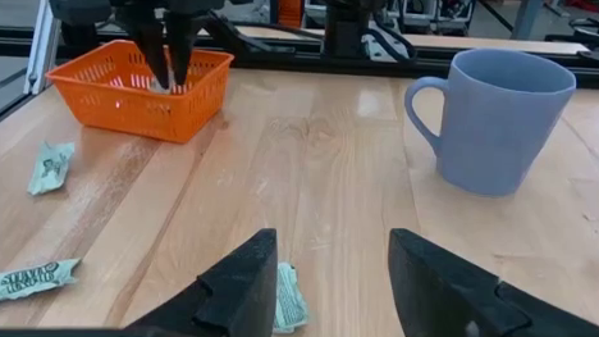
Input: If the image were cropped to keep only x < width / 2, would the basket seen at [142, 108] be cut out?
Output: no
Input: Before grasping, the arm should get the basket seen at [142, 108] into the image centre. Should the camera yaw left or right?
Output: left
